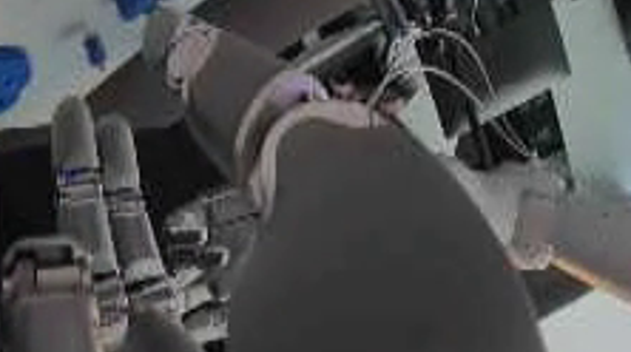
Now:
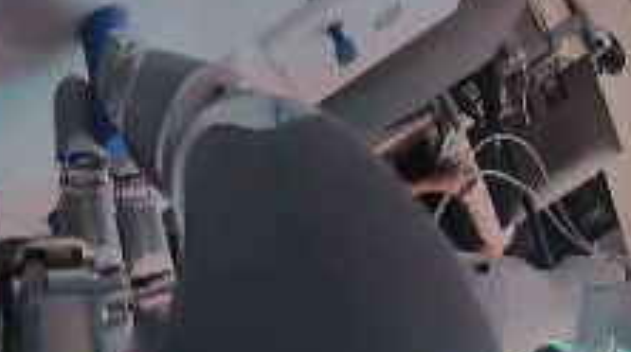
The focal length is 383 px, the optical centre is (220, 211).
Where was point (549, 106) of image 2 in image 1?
[500, 21]
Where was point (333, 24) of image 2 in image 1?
out of view
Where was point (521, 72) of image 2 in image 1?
out of view
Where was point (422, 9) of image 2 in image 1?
out of view
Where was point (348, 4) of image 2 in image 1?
out of view
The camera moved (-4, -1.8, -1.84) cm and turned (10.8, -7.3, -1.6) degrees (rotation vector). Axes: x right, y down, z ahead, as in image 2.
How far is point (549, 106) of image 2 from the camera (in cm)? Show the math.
In image 1: (500, 21)
Lens distortion: too large to triangulate
Depth by eye ~ 114.3 cm
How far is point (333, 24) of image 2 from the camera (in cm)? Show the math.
In image 1: out of view, so can't triangulate
Depth by eye ~ 20.9 cm
